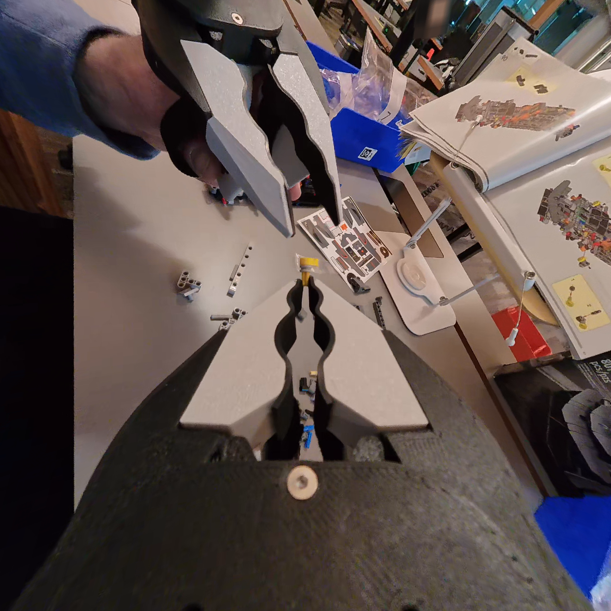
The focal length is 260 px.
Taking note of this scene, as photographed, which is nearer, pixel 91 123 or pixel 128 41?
pixel 128 41

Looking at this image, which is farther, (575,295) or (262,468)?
(575,295)

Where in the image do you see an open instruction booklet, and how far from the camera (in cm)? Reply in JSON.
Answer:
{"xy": [529, 132], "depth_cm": 34.9}

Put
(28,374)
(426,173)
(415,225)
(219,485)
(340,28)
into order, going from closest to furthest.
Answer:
1. (219,485)
2. (28,374)
3. (415,225)
4. (426,173)
5. (340,28)

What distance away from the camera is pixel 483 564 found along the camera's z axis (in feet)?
0.132

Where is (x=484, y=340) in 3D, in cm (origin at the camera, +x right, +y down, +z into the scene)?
(38.7, 7.4, 55.3)

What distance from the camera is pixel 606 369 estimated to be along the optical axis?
1.246 ft

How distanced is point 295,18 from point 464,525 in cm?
138.9

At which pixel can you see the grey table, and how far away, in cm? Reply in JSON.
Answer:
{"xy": [132, 251], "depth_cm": 27.8}

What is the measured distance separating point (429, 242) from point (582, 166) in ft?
0.985

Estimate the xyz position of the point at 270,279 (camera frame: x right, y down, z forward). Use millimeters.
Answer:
(-49, -36, 351)

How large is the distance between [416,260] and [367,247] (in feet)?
0.445

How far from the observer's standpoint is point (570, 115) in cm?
33.7

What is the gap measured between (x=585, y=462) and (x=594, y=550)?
180 millimetres

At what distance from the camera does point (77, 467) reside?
19.0 centimetres

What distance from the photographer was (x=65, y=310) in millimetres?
272

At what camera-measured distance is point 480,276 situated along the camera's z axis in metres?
2.599

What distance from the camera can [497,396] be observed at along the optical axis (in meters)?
0.486

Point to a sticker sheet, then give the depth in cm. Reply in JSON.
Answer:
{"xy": [347, 244], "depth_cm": 46.4}

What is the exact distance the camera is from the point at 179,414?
65mm
